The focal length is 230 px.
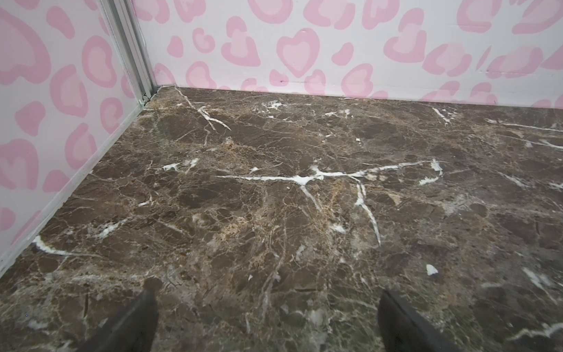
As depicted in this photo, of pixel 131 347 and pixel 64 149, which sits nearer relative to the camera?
pixel 131 347

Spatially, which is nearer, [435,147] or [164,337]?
[164,337]

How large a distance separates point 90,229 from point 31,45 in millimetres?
221

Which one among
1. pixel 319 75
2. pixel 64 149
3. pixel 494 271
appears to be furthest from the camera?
pixel 319 75

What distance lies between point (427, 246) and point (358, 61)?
1.015ft

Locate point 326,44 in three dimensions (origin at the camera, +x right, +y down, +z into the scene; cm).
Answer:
(7.4, -20.9, 39.5)

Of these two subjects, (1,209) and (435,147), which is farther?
(435,147)

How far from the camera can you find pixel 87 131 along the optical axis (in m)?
0.331

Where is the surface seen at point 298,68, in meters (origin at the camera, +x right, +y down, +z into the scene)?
(0.028, -0.184, 0.422)

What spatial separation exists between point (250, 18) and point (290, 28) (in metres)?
0.068

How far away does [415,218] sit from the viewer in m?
0.250

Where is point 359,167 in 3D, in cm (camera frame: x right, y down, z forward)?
(9.6, -1.0, 29.6)

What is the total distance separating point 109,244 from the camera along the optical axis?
0.207 metres

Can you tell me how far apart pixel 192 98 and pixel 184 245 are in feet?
0.866

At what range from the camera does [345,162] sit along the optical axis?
0.985 feet

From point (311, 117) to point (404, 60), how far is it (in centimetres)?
19.7

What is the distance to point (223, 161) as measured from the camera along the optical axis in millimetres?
290

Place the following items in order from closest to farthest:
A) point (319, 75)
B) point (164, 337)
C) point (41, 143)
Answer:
point (164, 337), point (41, 143), point (319, 75)

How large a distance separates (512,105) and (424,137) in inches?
9.64

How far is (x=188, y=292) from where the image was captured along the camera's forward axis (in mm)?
186

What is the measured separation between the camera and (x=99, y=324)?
16.6 cm

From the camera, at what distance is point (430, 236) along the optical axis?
9.32 inches

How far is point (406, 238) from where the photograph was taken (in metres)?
0.233
